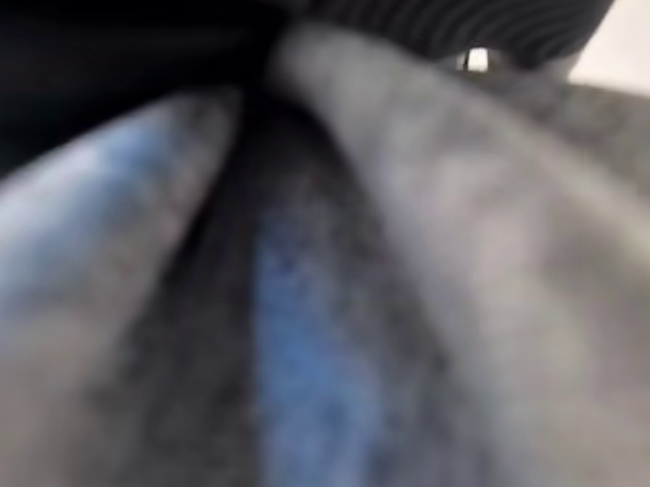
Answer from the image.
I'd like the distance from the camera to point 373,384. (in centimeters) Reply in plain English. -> Roughly 5.5cm.
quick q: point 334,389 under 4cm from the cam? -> No
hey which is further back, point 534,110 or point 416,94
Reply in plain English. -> I think point 534,110.
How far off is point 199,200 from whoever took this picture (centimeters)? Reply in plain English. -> I'd estimate 6.9cm.
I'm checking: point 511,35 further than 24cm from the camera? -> No
